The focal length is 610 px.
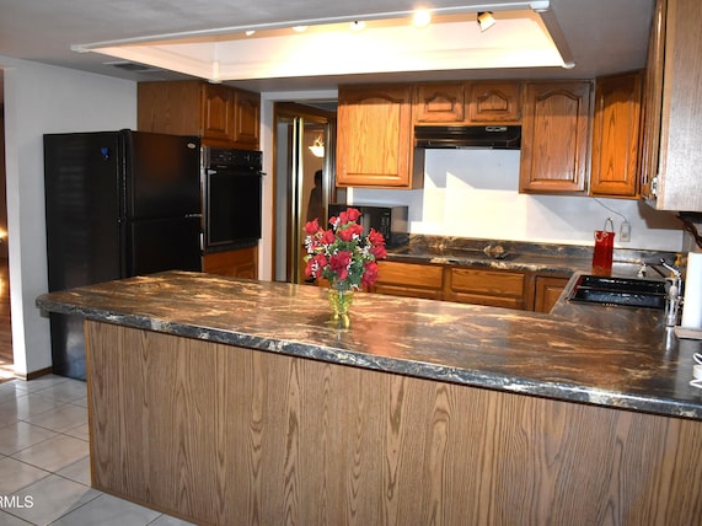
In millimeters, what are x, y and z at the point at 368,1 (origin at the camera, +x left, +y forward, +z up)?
(-73, 2621, 1119)

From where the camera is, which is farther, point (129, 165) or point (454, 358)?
point (129, 165)

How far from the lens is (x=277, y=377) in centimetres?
233

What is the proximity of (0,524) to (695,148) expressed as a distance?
2.98 metres

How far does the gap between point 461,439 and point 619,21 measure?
1.97 m

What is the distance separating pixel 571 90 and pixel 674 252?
1355mm

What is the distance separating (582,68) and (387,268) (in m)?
1.86

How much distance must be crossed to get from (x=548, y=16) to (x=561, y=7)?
0.10m

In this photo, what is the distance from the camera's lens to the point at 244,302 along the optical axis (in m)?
2.65

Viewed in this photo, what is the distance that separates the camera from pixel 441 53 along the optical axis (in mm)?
3967

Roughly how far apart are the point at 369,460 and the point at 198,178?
9.80 ft

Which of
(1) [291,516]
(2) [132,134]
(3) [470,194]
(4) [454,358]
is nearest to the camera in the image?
(4) [454,358]

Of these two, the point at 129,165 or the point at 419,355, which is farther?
the point at 129,165

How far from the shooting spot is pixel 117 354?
2.68 m

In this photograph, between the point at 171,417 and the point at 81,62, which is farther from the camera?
the point at 81,62

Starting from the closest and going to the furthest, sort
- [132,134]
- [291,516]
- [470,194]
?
[291,516], [132,134], [470,194]

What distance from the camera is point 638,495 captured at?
6.13ft

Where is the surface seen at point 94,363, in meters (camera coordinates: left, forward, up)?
(1.17, 2.76, -0.46)

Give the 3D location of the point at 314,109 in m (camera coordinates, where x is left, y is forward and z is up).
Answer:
(0.39, 6.37, 1.60)

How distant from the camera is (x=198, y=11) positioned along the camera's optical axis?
9.32ft

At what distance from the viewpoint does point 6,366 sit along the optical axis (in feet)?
14.7

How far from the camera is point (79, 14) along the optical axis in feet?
9.58

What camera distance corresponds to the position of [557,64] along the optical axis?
370 cm
